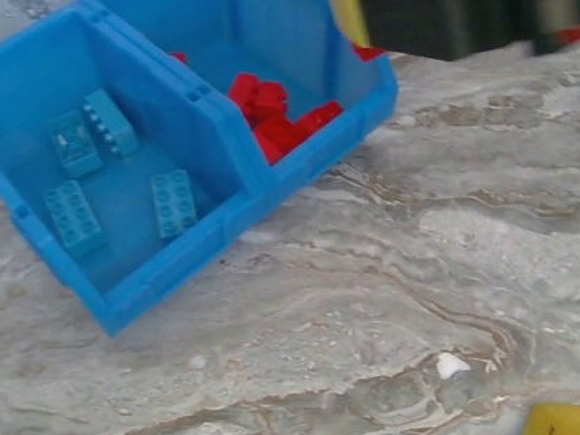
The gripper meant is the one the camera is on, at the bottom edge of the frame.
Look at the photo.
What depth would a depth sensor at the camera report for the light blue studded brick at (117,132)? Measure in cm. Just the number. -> 48.2
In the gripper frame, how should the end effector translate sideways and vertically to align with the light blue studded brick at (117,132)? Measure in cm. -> left by 12.0 / down by 5.7
